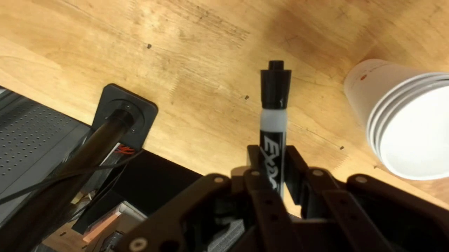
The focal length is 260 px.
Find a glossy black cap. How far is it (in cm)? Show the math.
Location: (275, 76)
Opposite edges: (275, 60), (275, 109)
Size in the image = 109 − 60 = 49 px
Real size ≈ 3.0 cm
Distance = focal length × real size / size in the image = 260 × 3.0 / 49 = 15.9 cm
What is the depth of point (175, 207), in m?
0.101
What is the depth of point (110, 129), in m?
0.315
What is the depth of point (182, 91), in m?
0.345
